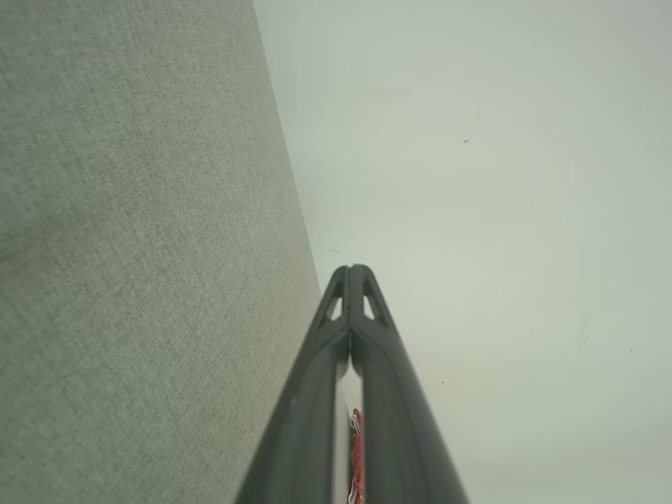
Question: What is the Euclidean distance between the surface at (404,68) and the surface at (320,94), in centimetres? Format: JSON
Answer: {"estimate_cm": 12.2}

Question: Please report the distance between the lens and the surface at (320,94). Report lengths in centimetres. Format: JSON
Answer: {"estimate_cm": 49.6}

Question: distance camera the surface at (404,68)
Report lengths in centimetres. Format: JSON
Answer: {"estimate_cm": 46.6}

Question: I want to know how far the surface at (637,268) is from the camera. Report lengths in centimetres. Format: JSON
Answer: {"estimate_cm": 48.7}

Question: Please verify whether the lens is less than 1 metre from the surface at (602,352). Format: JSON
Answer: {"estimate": true}

